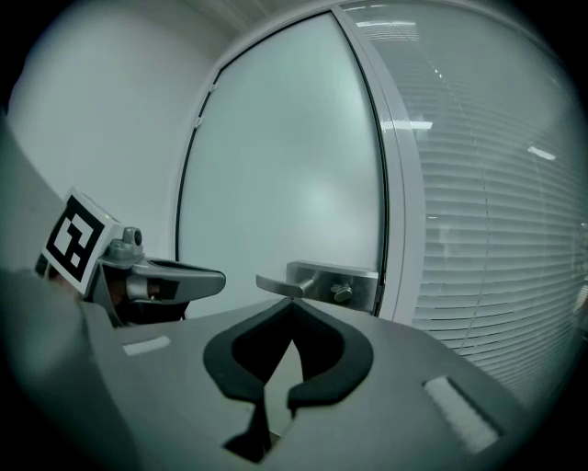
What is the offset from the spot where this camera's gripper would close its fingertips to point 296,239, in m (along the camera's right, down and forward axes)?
(0.011, -0.039, 0.178)

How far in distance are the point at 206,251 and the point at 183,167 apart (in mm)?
508

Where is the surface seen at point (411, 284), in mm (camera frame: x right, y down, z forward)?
(167, 74, 158)

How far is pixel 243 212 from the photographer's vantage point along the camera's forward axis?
0.37 m

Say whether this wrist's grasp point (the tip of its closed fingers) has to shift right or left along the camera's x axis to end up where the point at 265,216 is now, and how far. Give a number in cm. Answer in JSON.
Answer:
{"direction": "left", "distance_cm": 6.2}

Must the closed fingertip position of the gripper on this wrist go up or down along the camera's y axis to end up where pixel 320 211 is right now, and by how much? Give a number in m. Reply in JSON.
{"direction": "up", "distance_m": 0.094}

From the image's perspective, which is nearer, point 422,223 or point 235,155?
point 422,223

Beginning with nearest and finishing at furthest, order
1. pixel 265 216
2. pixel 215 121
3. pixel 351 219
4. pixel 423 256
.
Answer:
pixel 423 256, pixel 351 219, pixel 265 216, pixel 215 121

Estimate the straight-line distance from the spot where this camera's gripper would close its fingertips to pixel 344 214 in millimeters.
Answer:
181

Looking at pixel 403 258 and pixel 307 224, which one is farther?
pixel 307 224

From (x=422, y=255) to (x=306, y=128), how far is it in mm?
338

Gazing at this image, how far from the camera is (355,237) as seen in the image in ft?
0.74

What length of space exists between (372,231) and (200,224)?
0.55 meters

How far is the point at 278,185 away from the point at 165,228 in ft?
2.23

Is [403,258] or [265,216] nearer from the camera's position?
[403,258]

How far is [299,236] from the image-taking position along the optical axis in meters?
0.28

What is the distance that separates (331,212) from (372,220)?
0.07 meters

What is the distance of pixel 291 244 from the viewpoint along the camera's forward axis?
0.29 meters

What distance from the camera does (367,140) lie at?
210 mm

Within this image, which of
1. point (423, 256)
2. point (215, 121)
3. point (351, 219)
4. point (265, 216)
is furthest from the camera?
point (215, 121)

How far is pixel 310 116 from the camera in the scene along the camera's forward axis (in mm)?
274

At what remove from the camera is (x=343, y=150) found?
0.24 meters

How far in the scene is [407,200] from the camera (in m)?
0.16

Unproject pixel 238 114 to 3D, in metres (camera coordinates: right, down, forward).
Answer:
(-0.219, -0.463, 0.423)

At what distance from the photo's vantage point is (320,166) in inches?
10.24

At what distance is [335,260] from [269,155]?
0.984 ft

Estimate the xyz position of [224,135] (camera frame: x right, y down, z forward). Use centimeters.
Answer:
(-27.4, -38.1, 44.5)
